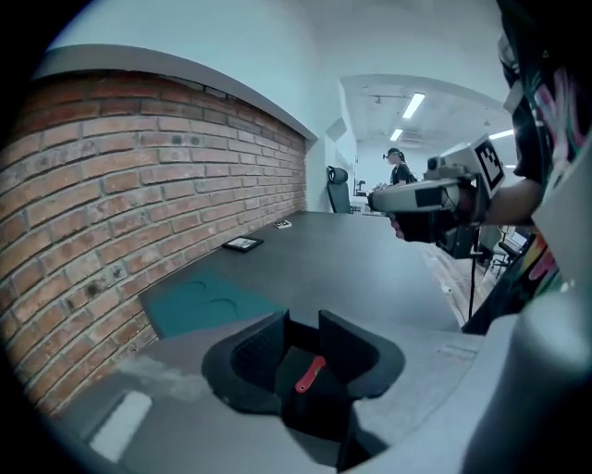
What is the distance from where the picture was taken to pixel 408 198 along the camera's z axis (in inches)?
4.74

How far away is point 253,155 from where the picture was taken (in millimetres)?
636

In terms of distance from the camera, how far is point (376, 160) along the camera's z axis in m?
3.33

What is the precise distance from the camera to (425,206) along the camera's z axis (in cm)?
11.4

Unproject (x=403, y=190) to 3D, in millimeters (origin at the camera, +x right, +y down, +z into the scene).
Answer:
(110, -52, 120)

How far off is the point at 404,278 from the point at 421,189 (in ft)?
1.12

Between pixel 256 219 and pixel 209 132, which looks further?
pixel 256 219

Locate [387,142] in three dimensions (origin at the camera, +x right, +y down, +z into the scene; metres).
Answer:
(2.536, -2.792, 3.065)

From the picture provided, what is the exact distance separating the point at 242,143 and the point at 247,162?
92 mm

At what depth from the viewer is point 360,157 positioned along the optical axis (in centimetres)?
345.2

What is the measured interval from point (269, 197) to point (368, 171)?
385.3cm

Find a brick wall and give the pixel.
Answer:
(140, 195)

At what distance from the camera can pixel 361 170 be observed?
355.3 centimetres

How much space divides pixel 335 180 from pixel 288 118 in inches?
26.88

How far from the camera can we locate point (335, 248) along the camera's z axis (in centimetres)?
53.1

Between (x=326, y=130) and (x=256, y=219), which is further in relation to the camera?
(x=326, y=130)

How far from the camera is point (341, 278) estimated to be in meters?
0.36

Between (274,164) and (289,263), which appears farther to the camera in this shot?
(274,164)

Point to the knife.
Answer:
[310, 375]
